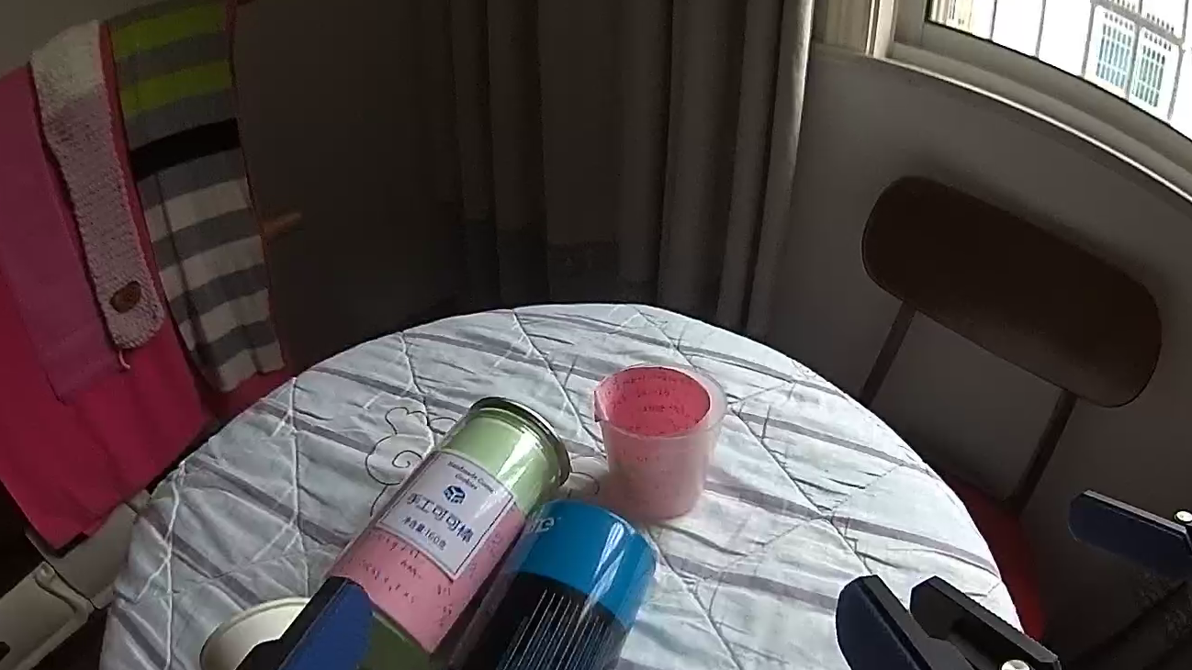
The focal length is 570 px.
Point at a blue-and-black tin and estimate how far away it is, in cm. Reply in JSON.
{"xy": [556, 622], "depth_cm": 21.3}
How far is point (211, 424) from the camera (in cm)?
94.2
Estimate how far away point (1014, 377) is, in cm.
67.0
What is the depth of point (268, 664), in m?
0.075
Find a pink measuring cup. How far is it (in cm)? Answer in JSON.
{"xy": [657, 447], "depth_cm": 28.3}
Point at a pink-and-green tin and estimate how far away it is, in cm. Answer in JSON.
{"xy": [446, 531], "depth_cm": 24.1}
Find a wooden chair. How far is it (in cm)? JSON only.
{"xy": [1008, 301], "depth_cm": 58.4}
